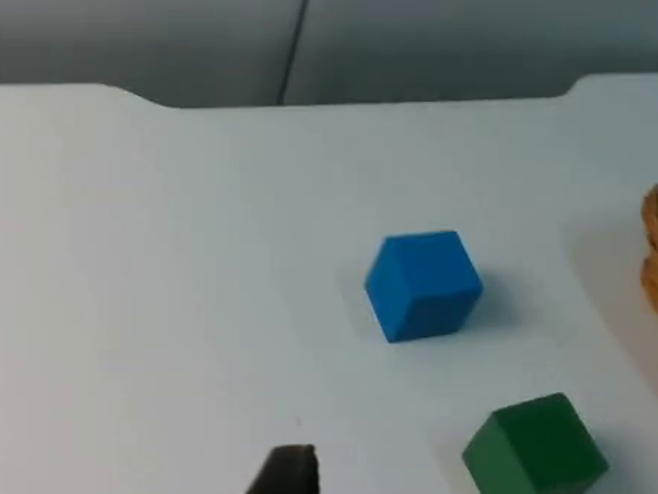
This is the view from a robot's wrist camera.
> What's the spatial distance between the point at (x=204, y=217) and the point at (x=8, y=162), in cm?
13.0 cm
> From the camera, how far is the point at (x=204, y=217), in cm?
60.5 cm
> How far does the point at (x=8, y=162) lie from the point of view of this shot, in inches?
23.6 in
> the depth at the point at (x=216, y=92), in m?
0.760 m
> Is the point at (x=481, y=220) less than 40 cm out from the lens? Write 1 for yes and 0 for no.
0
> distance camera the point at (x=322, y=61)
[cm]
76.4 cm
